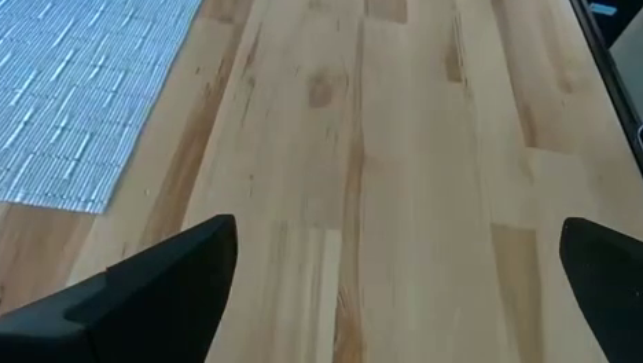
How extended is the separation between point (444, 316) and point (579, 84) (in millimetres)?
263

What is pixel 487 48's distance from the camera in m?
0.381

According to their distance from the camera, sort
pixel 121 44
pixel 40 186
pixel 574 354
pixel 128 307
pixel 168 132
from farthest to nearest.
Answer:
1. pixel 121 44
2. pixel 168 132
3. pixel 40 186
4. pixel 574 354
5. pixel 128 307

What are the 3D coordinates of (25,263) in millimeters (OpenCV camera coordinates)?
(-143, 40, 233)

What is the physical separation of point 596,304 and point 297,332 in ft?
0.535

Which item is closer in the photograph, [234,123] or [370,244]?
[370,244]

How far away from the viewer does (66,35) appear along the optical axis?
323 millimetres

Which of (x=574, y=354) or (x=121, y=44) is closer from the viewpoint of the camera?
(x=574, y=354)

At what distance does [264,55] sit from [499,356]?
25.6 cm

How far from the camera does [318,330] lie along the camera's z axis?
230mm

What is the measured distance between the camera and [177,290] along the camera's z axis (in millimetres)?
83

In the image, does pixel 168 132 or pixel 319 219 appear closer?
pixel 319 219

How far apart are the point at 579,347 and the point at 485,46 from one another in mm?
260

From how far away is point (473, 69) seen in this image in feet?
1.192

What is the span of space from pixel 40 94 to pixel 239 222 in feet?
0.501

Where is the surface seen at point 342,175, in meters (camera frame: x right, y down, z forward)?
(0.014, -0.004, 0.285)

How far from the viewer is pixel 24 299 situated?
0.224 m

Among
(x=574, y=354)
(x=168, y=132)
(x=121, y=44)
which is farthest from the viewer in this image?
(x=121, y=44)

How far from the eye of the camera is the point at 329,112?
1.031 feet

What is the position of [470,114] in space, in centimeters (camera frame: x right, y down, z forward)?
(11.5, -5.1, 33.1)

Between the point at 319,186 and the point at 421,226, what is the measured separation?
67mm

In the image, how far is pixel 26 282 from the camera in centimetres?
22.8

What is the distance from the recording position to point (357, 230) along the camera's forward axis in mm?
264
